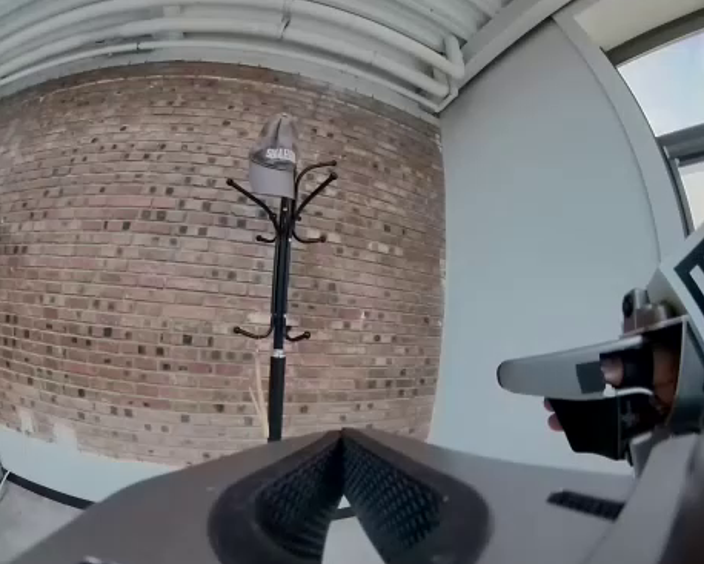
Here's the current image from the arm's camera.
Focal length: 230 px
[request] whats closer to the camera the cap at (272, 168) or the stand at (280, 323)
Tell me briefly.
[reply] Going with the cap.
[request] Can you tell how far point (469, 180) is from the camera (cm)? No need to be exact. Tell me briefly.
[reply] Looks like 136 centimetres.
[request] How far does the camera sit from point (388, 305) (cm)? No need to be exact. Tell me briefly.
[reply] Roughly 125 centimetres.
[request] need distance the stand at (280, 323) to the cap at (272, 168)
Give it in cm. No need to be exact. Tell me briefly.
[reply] 47 centimetres or so.
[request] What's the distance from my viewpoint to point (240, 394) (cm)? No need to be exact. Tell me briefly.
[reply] Maybe 90 centimetres.
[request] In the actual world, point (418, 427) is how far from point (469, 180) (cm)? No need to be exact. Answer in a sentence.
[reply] It's about 159 centimetres.
